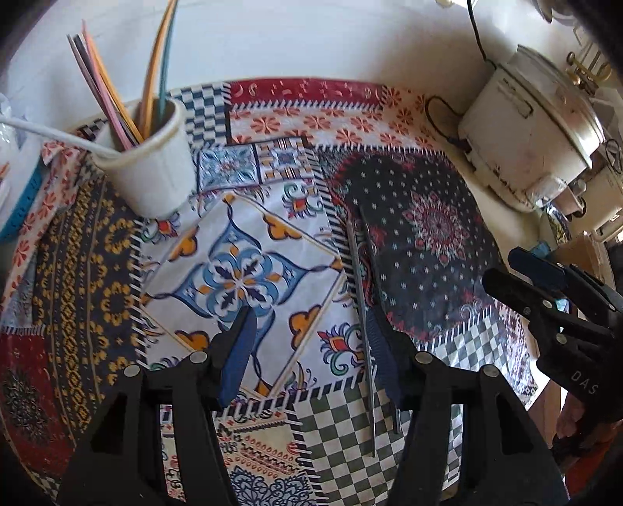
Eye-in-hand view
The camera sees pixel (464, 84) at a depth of thirteen inches.
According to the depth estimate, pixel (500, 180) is twelve inches from the camera.
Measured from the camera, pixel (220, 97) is eleven inches away.
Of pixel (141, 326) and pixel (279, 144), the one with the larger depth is pixel (279, 144).
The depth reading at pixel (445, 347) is eight inches.
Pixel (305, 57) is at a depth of ten inches.
